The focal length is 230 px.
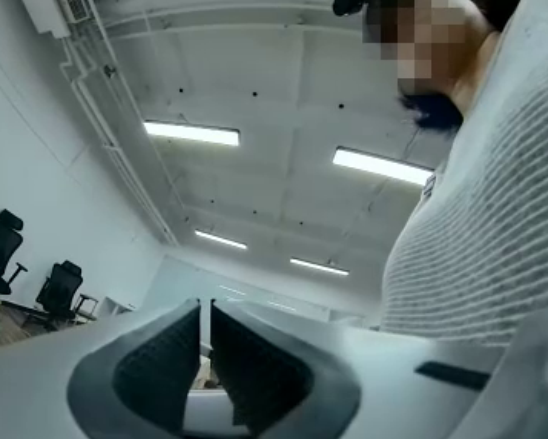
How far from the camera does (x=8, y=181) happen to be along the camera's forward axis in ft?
4.980

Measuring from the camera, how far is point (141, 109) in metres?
3.048

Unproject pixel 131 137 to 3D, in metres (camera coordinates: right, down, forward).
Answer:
(-2.384, -1.388, 3.261)

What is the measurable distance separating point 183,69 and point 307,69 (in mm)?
1521

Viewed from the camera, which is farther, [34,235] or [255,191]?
[255,191]

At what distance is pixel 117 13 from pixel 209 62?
1.241 m

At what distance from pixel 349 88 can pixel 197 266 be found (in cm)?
478.9

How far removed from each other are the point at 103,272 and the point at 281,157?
390.4cm

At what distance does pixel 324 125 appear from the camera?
9.351ft

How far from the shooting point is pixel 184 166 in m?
4.158

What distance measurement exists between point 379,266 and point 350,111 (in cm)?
402.5

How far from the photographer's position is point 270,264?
5.505 meters

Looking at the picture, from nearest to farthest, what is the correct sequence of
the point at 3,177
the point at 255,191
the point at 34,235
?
1. the point at 3,177
2. the point at 34,235
3. the point at 255,191

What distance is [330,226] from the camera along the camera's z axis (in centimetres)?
482.4

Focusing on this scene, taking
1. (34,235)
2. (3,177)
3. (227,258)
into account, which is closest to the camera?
(3,177)

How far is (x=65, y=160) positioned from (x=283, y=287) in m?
4.799

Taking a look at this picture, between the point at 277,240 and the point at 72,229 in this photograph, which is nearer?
the point at 72,229

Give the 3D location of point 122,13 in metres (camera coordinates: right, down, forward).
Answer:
(-1.512, -2.259, 1.545)

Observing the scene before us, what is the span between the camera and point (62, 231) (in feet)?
8.203

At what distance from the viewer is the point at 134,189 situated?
11.735ft

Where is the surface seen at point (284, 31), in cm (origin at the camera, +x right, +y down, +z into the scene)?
(21.2, -181.3, 188.7)

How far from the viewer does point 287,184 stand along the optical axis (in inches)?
158.27

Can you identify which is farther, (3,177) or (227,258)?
(227,258)
